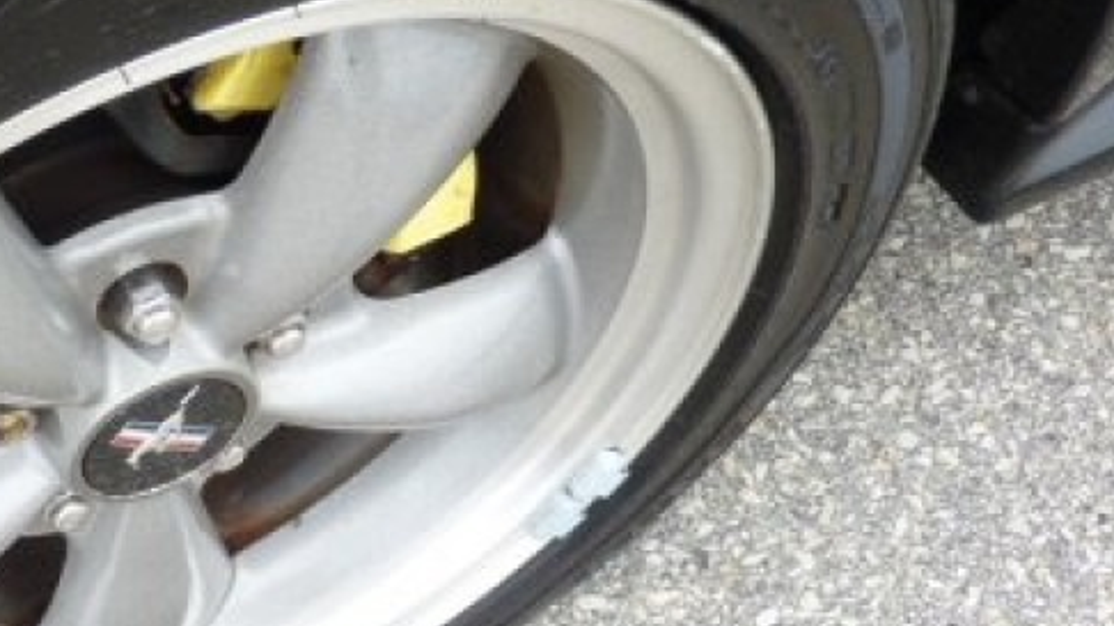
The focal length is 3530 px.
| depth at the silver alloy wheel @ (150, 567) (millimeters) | 1339 |
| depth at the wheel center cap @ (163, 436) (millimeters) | 1261 |
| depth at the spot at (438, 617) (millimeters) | 1405 |
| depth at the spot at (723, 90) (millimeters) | 1179 |
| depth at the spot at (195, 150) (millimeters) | 1239 |
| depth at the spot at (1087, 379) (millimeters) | 1539 |
